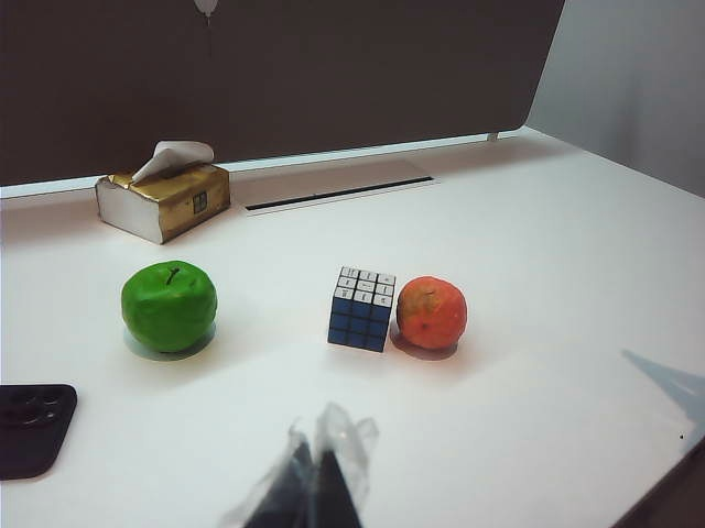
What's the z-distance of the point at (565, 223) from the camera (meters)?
0.827 m
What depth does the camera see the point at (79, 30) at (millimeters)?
592 mm
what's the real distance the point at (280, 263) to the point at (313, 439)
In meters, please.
0.260 m
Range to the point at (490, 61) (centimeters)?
100.9 cm
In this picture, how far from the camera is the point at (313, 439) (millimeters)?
403 mm
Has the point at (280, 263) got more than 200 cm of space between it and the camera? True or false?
False
